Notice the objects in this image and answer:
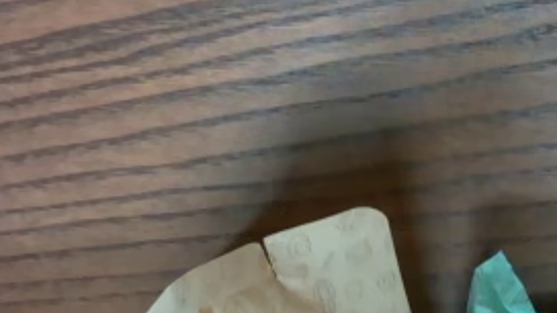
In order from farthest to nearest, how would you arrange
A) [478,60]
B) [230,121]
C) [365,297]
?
[230,121]
[478,60]
[365,297]

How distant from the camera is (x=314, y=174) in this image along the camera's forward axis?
0.609 feet

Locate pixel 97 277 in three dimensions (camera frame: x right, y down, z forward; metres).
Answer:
(-0.053, 0.036, 0.207)

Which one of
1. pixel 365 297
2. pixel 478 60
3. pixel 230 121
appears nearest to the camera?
pixel 365 297

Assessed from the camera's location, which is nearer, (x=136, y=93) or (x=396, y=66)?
(x=396, y=66)

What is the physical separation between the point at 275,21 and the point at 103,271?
3.53 inches

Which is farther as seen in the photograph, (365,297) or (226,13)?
(226,13)

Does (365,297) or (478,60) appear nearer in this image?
(365,297)

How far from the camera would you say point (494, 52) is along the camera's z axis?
0.169 metres

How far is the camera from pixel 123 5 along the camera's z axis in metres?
0.194

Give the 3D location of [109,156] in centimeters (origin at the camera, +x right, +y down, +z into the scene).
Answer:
(-4.7, 0.0, 20.1)

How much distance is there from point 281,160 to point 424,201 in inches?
1.63

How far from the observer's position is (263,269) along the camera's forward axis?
0.145m

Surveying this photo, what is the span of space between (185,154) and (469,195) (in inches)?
3.17

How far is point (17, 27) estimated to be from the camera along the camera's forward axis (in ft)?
0.667

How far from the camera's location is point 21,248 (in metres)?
0.213

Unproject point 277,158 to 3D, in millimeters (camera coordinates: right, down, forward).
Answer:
(0, 1, 188)

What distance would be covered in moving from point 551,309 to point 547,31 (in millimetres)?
76

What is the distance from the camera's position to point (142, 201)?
7.88 inches

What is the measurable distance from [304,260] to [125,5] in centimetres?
9.2

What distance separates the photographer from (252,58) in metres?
0.186

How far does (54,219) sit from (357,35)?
4.12 inches

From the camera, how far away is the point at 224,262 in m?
0.146
